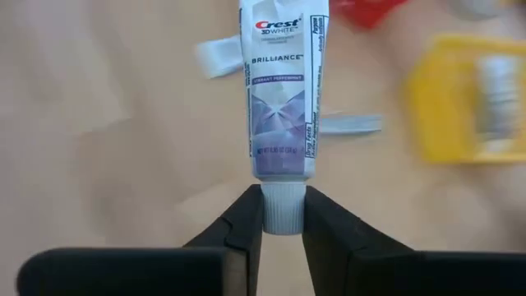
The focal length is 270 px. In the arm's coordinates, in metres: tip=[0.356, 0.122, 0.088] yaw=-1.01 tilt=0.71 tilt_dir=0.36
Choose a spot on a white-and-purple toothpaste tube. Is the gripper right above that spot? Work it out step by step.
White-and-purple toothpaste tube: pixel (280, 90)
Going straight down, the gripper lands at: (286, 194)
Offset right in the image ≈ -0.010 m
Offset up in the image ≈ 0.027 m
Image right, in the arm's axes = (cos(yaw), sin(yaw)) = (cos(-1.01), sin(-1.01)) = (0.532, -0.847)
Image up, in the arm's axes = (-sin(yaw), cos(yaw)) = (0.847, 0.532)
Move = offset right × image right + offset up × image up = -0.010 × (0.532, -0.847) + 0.027 × (0.847, 0.532) = (0.018, 0.023) m
Target = tip + move = (0.356, 0.122) + (0.018, 0.023) = (0.374, 0.145) m
Distance to move = √(0.018² + 0.023²) = 0.029 m
Lined up (within 0.02 m)? 0.029 ≥ 0.02, so no
